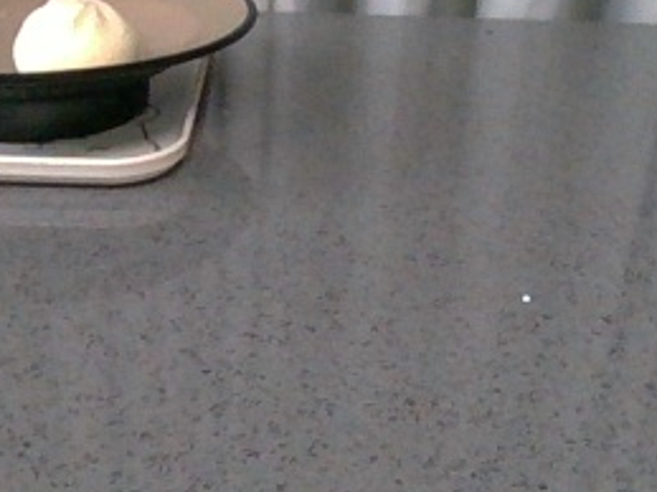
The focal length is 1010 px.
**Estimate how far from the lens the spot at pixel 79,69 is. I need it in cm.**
Roughly 42.1 centimeters.

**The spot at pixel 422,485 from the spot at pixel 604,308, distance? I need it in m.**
My estimate is 0.127 meters.

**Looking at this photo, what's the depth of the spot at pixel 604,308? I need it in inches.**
It's about 14.6 inches away.

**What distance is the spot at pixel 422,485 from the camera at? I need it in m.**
Looks like 0.278 meters.

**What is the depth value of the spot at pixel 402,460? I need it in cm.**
Somewhere near 28.6 centimeters.

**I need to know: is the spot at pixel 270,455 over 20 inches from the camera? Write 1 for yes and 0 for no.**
0

